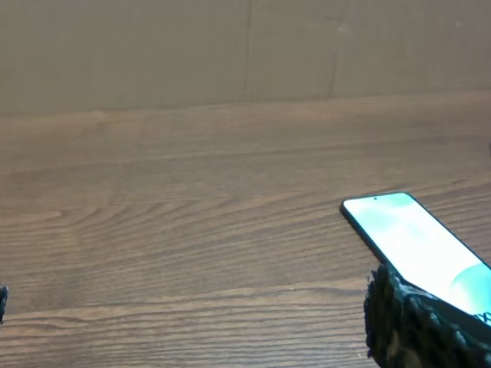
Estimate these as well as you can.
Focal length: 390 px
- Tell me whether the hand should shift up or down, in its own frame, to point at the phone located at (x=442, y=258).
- The gripper should go down.
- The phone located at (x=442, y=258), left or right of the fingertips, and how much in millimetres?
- I'd say 208 mm right.
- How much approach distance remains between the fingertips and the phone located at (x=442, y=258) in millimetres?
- Around 176 mm to go.
